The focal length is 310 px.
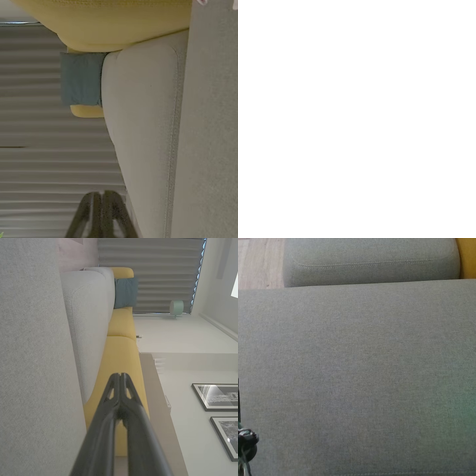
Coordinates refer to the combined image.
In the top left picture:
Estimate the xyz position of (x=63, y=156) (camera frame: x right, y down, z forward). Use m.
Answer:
(-0.698, 0.466, 3.840)

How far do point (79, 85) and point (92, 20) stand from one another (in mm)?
2232

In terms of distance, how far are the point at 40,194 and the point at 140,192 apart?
3.382 metres

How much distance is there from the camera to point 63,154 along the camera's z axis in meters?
3.838

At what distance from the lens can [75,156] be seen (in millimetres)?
3860

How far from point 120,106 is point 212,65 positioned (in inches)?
34.52

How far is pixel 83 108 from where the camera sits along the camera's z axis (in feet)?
9.667

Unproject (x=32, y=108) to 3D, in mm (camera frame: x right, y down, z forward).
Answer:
(-1043, -128, 3710)

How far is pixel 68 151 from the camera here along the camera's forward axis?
3840 mm

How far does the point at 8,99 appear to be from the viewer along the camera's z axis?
3661mm

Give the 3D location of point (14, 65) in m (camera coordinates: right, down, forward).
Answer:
(-1.206, -0.603, 3.618)

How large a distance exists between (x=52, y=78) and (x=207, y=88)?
3.485 meters

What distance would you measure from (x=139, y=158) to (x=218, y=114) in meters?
0.522

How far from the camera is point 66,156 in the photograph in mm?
3844

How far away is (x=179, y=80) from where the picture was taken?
0.607m

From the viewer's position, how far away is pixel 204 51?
12.73 inches

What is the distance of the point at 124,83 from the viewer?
112.9 cm
